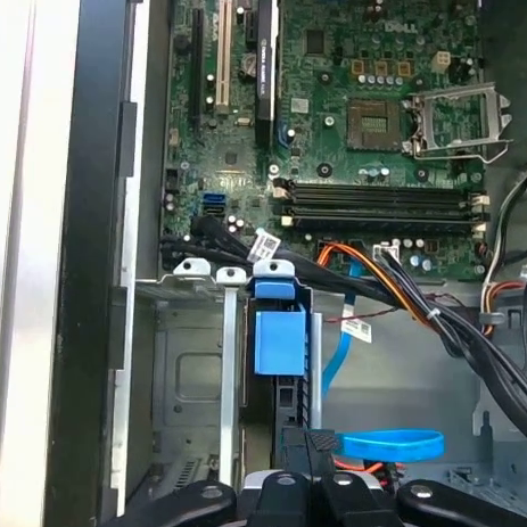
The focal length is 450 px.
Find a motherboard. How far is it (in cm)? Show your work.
Location: (301, 99)
Endpoints: (169, 125), (482, 139)
Apparent size = sqrt((482 - 169)**2 + (139 - 125)**2) = 313 px
Actual size ~ 23.9 cm
Depth = focal length * actual size / apparent size = 450 * 23.9 / 313 = 34.4 cm
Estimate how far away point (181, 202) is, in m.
0.332
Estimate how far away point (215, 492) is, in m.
0.107
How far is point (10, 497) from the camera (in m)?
0.321
